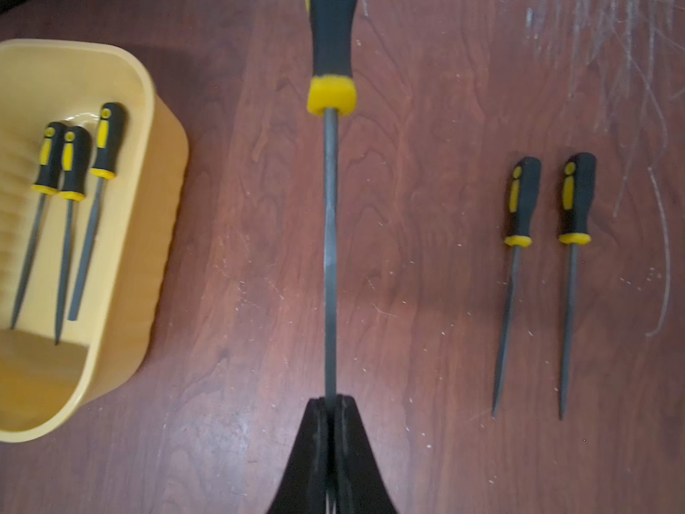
| the spot at 379,420 distance to camera | 21.4 centimetres. |
| the spot at 379,420 distance from the spot at 510,88 | 26.9 centimetres. |
| straight-line distance the spot at 453,114 to the spot at 68,433 | 39.6 centimetres. |
| camera-to-spot at 256,408 distance | 21.9 centimetres. |
